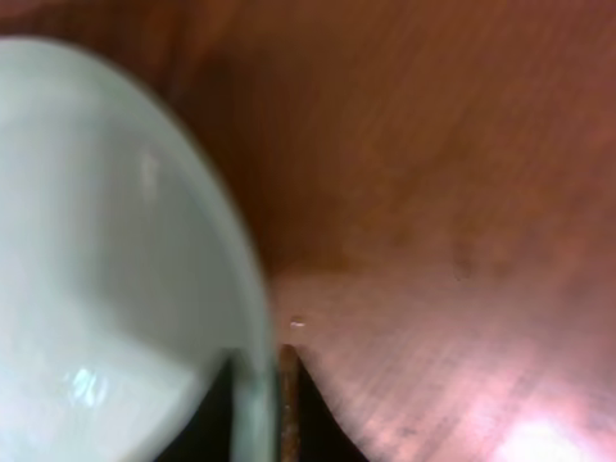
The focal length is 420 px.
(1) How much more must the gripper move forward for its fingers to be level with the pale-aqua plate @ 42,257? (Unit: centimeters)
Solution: The pale-aqua plate @ 42,257 is 6.6cm ahead.
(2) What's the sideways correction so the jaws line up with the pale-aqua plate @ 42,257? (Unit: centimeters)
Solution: Maybe 8.2cm to the left.
